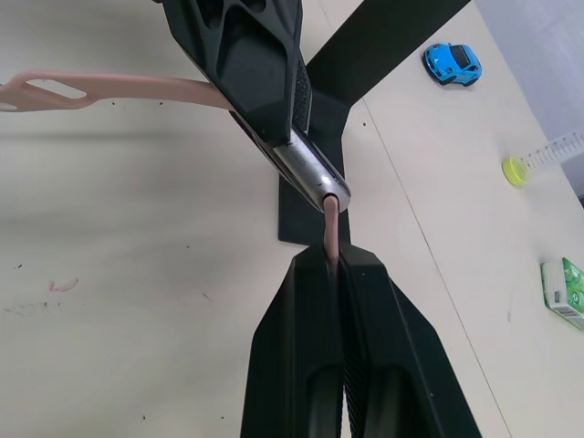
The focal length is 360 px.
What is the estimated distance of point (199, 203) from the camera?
19.5 centimetres

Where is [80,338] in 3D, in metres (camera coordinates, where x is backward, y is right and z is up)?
(-0.145, -0.087, -0.051)

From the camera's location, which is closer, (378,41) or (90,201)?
(90,201)

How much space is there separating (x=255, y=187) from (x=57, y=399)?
0.459 feet

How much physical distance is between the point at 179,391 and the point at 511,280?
0.332 meters

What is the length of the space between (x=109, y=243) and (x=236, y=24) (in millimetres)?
125

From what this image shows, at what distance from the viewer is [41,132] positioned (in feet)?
0.535

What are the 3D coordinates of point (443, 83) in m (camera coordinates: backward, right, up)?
(-0.406, 0.175, 0.153)

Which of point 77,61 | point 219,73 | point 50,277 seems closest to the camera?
point 219,73

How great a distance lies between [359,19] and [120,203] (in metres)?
0.159

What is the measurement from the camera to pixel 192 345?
0.168 meters

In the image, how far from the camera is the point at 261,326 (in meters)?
0.068

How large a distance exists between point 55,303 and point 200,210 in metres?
0.079

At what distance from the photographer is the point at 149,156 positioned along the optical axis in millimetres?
188

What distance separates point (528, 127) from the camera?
52.6cm

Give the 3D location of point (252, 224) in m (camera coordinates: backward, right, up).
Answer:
(-0.209, -0.023, -0.005)

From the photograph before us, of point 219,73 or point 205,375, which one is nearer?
point 219,73

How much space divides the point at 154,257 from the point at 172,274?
12 mm

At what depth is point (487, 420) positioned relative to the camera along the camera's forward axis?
0.872ft

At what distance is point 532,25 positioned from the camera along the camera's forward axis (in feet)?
2.214

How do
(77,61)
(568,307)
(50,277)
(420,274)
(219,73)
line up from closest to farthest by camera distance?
(219,73), (50,277), (77,61), (420,274), (568,307)

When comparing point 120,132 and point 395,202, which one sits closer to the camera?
point 120,132

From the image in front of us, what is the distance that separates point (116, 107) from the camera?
18.7 centimetres
